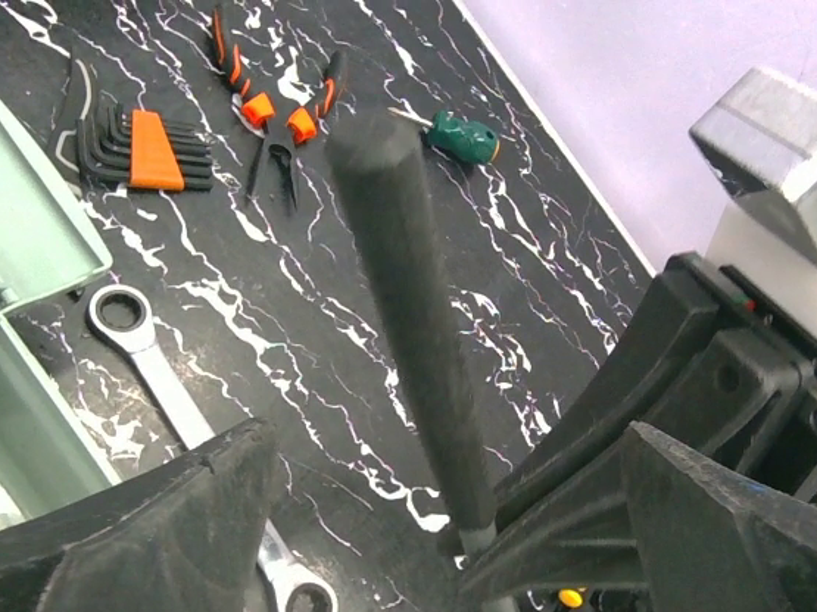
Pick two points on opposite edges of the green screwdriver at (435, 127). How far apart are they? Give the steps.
Physical size ≈ 9.5 cm
Opposite edges: (391, 110), (496, 152)
Size in pixels = √((496 - 391)² + (152 - 110)²) = 113 px
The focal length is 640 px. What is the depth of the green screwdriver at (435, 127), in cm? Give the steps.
Depth = focal length × physical size / size in pixels = 640 × 9.5 / 113 = 53.8 cm
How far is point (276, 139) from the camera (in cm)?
45.8
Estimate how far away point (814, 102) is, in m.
0.143
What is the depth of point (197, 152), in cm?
41.5
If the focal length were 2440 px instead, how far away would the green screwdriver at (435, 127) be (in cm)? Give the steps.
Depth = focal length × physical size / size in pixels = 2440 × 9.5 / 113 = 205.1 cm
